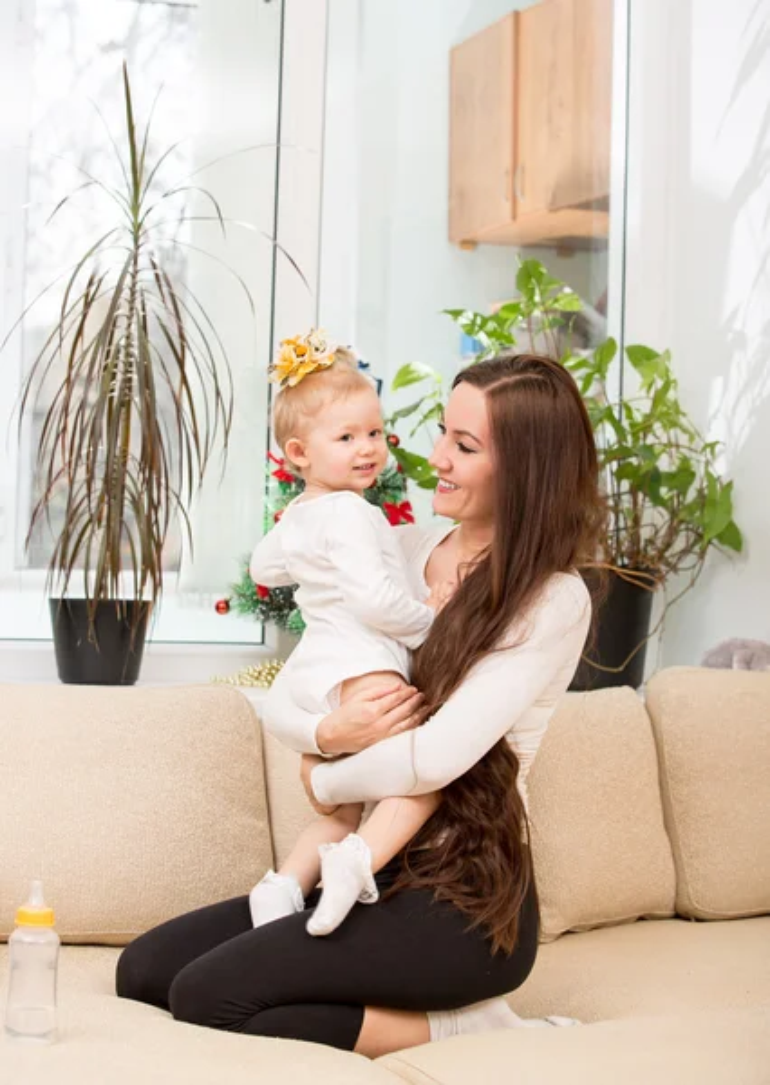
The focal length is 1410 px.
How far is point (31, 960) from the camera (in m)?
1.721
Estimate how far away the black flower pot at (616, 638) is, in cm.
310.5
